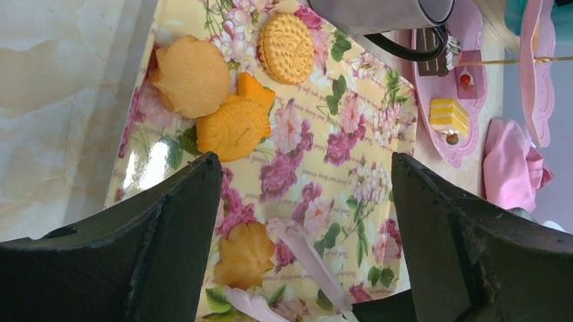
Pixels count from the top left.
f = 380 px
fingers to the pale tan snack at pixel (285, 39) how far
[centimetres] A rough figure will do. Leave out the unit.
12
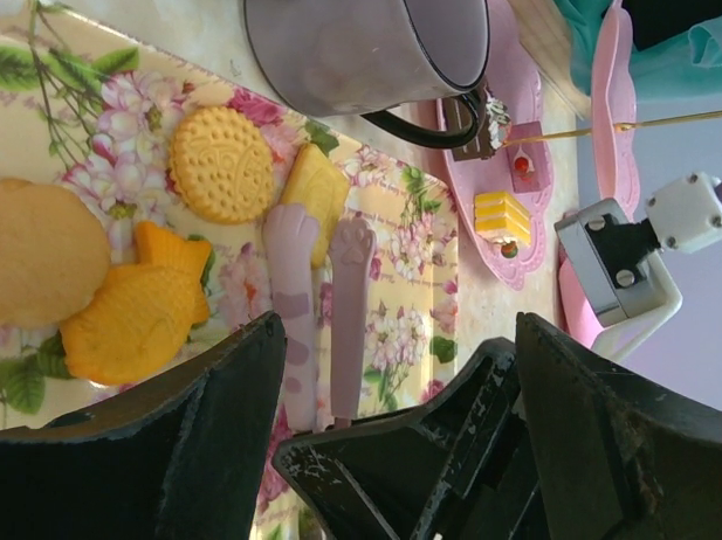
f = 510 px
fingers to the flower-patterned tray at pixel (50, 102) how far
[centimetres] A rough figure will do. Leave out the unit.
13
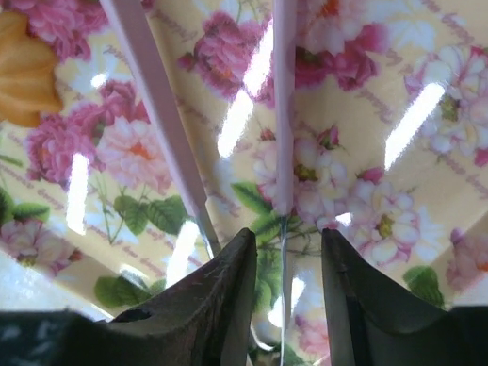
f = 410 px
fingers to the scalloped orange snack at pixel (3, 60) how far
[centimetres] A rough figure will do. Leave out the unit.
12
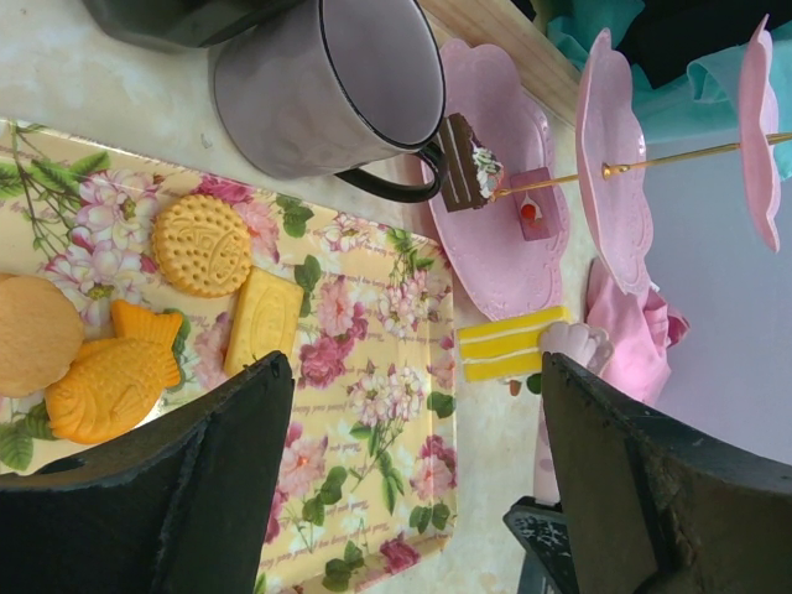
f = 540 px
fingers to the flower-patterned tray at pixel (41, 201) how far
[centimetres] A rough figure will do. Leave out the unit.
16
